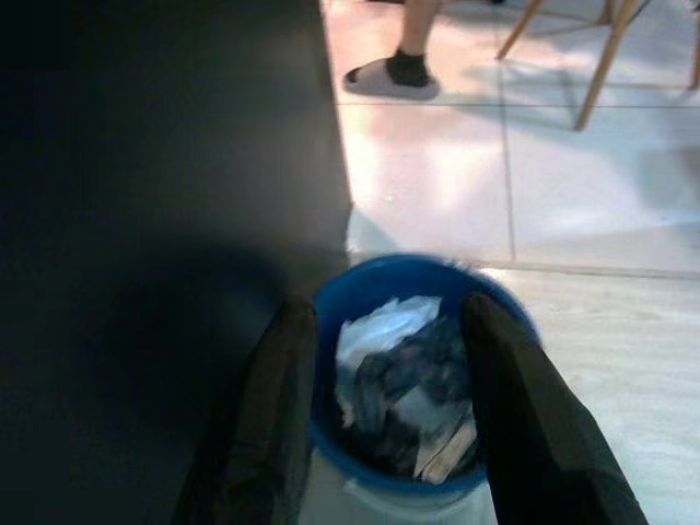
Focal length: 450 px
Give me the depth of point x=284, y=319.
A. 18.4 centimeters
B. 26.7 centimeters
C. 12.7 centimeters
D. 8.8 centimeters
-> D
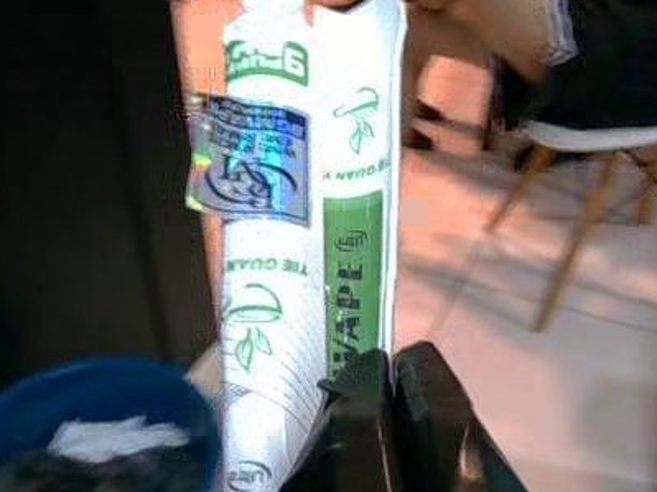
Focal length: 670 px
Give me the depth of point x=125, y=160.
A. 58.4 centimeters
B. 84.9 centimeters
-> B
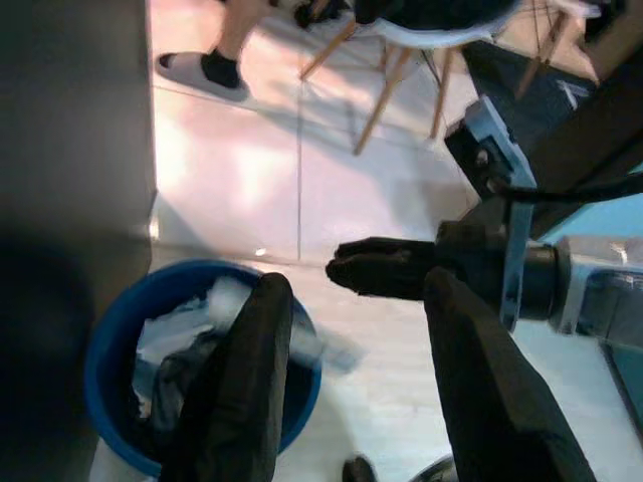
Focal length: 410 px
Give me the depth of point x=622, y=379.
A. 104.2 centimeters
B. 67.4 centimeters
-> A
